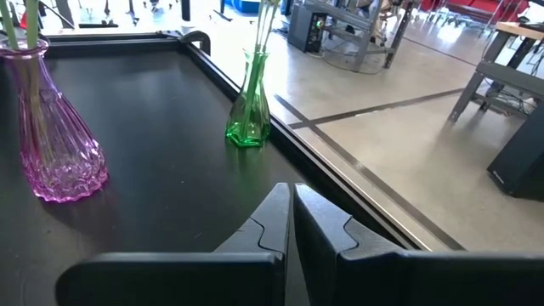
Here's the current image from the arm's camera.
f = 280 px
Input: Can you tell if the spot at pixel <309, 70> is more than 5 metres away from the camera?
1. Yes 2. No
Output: 2
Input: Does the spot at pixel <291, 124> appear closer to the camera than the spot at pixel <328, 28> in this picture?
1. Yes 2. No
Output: 1
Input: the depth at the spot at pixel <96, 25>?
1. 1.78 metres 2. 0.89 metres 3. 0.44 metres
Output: 1
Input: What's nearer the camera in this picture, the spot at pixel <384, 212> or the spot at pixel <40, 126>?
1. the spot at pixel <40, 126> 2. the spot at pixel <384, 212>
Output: 1
